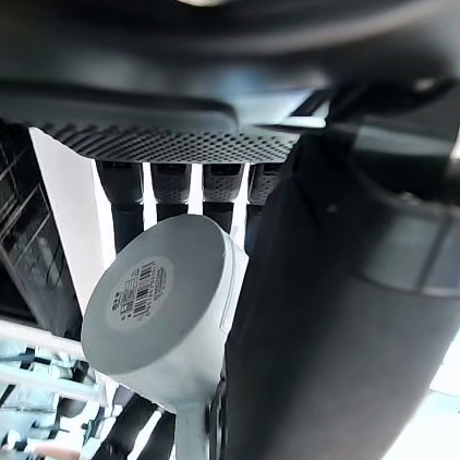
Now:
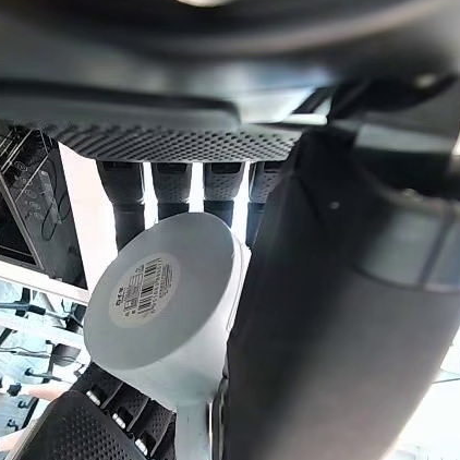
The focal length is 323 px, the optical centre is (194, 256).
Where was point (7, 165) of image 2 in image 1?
[4, 233]
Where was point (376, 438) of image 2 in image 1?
on the gripper
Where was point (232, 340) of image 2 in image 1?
on the gripper
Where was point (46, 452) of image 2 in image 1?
out of view
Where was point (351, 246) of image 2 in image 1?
on the gripper
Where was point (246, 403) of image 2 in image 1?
on the gripper
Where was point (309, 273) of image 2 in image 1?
on the gripper
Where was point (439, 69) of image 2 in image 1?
on the gripper
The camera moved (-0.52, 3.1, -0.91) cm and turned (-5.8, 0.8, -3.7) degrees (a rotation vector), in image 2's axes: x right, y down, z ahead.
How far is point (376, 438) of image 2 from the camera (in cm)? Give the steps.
Same point in image 1: it moves with the camera, so can't triangulate
Depth ≈ 5.5 cm
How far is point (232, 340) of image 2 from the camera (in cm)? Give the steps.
Same point in image 1: it moves with the camera, so can't triangulate
Depth ≈ 6.7 cm
